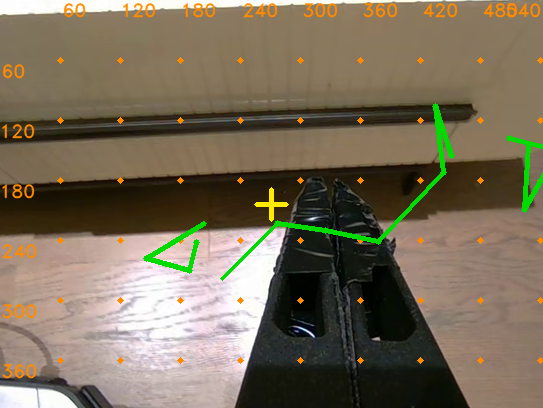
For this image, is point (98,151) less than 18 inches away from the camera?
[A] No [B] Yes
A
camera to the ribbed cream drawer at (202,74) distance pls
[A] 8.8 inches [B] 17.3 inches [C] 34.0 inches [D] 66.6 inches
B
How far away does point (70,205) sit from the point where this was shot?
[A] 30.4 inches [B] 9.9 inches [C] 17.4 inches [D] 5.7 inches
A
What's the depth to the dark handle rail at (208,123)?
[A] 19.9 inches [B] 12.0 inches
A
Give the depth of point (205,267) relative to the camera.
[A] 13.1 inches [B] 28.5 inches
B
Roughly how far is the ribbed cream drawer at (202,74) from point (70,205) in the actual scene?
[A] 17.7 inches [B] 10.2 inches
A
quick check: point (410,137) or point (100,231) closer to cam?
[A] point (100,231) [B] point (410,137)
B
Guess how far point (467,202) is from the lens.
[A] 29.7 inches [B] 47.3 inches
A
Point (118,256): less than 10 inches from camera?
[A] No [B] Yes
A
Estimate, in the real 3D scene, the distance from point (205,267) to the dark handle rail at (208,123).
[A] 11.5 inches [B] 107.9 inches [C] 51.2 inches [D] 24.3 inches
A
